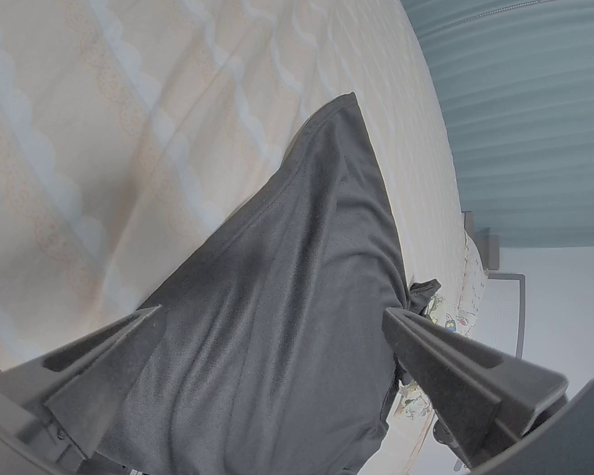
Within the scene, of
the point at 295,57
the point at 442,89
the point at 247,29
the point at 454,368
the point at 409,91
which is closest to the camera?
the point at 454,368

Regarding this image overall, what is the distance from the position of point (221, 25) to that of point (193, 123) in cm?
10.4

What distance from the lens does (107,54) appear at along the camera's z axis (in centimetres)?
9.0

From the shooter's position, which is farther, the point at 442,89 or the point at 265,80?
the point at 442,89

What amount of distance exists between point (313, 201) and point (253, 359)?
0.152 meters

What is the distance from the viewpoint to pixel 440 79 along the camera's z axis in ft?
3.676

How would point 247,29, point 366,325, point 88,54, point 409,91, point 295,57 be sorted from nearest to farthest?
1. point 88,54
2. point 247,29
3. point 295,57
4. point 366,325
5. point 409,91

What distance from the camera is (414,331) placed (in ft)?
0.263

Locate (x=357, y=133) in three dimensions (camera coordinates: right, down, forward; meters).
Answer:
(0.082, -0.134, 0.287)

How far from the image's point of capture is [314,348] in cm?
25.0

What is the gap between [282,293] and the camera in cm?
20.7

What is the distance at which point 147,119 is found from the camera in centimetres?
11.7

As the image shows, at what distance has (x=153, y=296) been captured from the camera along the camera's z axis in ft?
0.421

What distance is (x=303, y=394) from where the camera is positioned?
245 millimetres

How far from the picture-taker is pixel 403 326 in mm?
86

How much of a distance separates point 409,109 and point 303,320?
56.7cm

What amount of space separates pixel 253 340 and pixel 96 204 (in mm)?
151

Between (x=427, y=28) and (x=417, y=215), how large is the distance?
50.34 inches

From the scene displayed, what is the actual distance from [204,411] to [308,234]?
0.578 feet

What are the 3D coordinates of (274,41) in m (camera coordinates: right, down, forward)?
(-0.019, -0.197, 0.188)

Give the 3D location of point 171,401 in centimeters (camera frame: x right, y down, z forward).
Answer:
(-8.4, 12.1, 13.8)

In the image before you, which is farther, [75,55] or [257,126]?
[257,126]

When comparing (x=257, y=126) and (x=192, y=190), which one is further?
(x=257, y=126)
